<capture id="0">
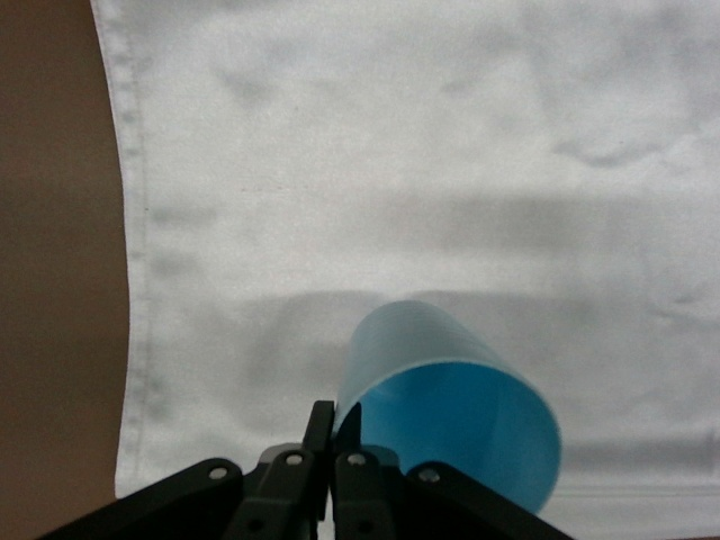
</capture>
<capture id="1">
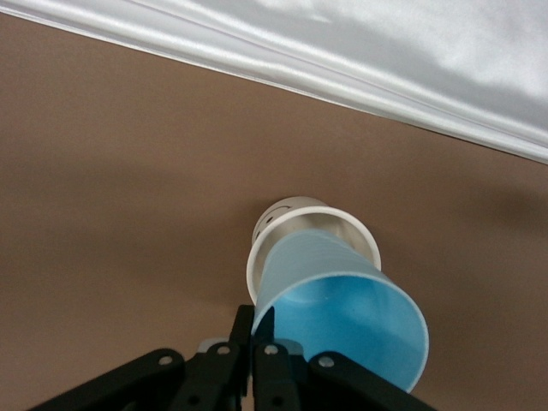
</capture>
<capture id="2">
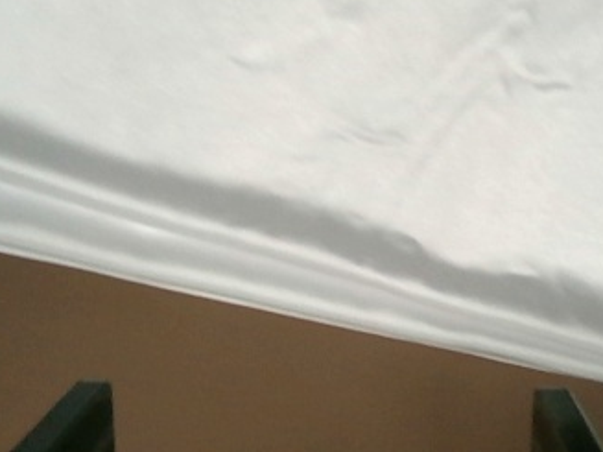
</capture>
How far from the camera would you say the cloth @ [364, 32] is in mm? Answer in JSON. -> {"value_mm": 447}
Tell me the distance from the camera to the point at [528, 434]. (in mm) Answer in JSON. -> {"value_mm": 476}
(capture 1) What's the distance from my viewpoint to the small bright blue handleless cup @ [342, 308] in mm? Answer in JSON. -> {"value_mm": 209}
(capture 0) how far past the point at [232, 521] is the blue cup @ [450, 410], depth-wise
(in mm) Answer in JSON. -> {"value_mm": 120}
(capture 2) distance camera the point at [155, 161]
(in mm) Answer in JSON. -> {"value_mm": 447}
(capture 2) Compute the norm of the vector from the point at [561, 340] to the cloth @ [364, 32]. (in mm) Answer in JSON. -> {"value_mm": 239}
